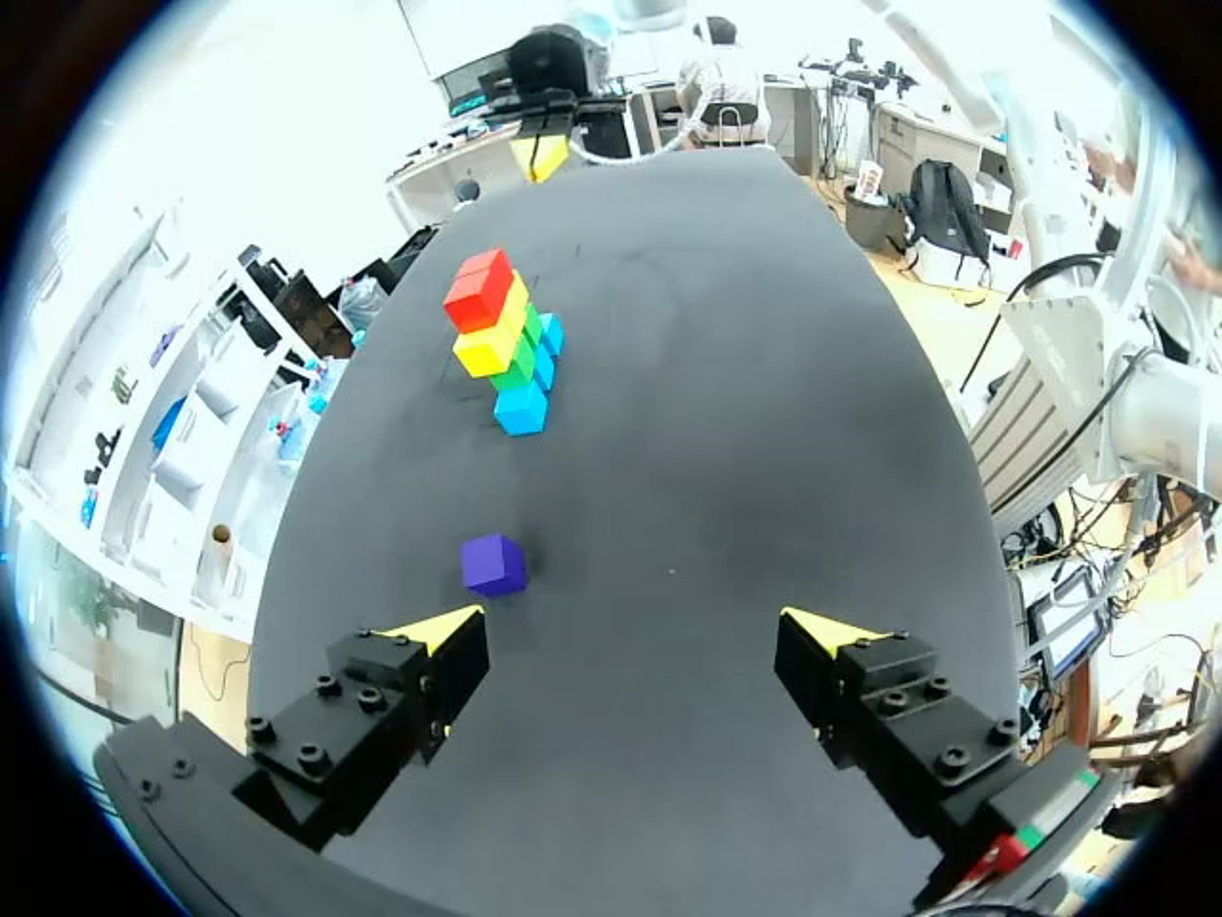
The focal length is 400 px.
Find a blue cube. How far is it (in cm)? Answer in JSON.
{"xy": [520, 409], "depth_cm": 29.2}
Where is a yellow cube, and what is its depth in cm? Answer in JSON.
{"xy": [485, 352], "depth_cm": 25.3}
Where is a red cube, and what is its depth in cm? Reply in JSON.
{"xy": [478, 295], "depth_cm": 22.9}
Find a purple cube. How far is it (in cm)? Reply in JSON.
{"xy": [493, 562], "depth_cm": 23.0}
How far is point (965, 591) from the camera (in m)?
0.180
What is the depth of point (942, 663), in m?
0.164
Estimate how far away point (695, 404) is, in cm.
29.5
